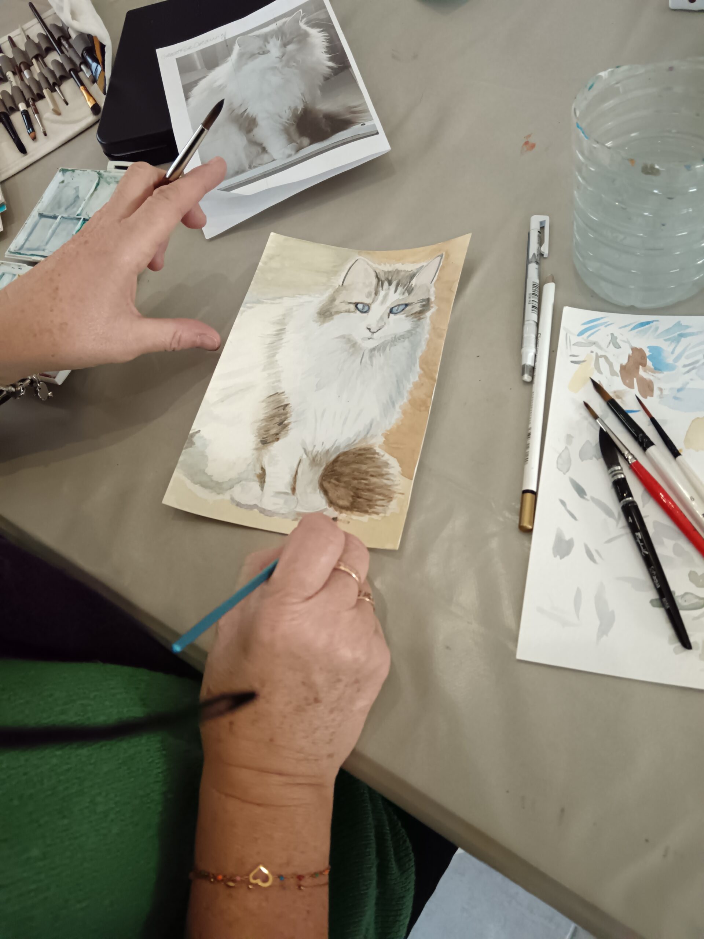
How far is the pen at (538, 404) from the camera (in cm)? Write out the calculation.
Edge pixels: (550, 276), (525, 531)
Physical size across the view ≈ 14.6 cm
Size in pixels = √((550 − 525)² + (531 − 276)²) = 256 px
Focal length ≈ 730 px
Depth = focal length × physical size ÷ size in pixels = 730 × 14.6 ÷ 256 = 41.6 cm
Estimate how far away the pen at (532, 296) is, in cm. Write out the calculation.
Edge pixels: (541, 215), (528, 382)
Physical size across the view ≈ 10.2 cm
Size in pixels = √((541 − 528)² + (382 − 215)²) = 168 px
Depth = focal length × physical size ÷ size in pixels = 730 × 10.2 ÷ 168 = 44.3 cm
